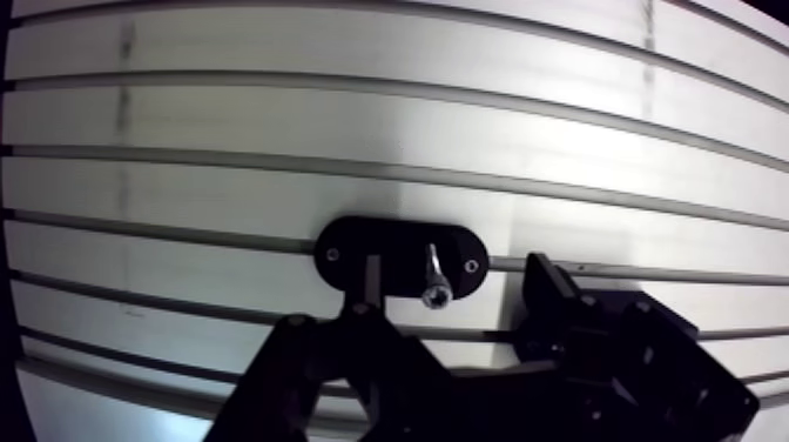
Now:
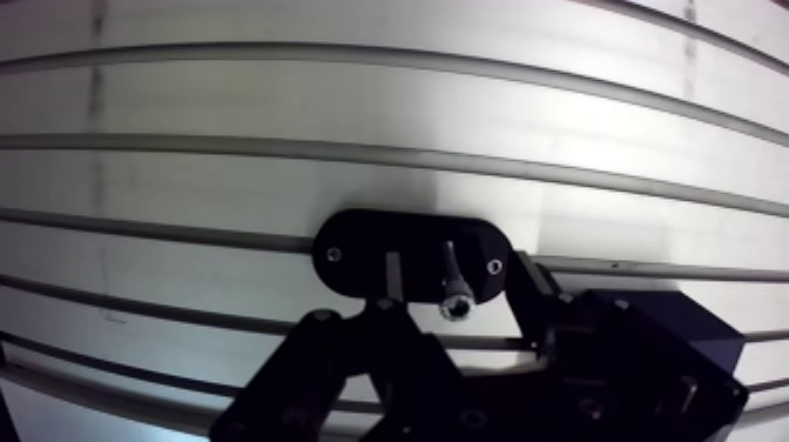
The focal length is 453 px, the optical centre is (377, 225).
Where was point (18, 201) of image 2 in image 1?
[45, 205]
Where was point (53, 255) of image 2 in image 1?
[78, 255]
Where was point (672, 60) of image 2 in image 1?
[632, 85]
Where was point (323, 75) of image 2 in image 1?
[326, 101]
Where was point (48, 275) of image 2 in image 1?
[72, 273]
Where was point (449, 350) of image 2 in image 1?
[431, 346]
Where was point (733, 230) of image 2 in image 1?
[692, 236]
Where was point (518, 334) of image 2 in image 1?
[494, 327]
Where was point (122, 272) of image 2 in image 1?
[144, 270]
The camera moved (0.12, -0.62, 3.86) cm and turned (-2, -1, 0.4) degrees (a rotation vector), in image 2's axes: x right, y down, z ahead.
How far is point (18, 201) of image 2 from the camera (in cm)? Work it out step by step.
In image 1: (45, 205)
Lens distortion: too large to triangulate
Depth by eye ≈ 22.9 cm
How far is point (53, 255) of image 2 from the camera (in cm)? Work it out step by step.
In image 1: (78, 255)
Lens distortion: too large to triangulate
Depth by eye ≈ 23.8 cm
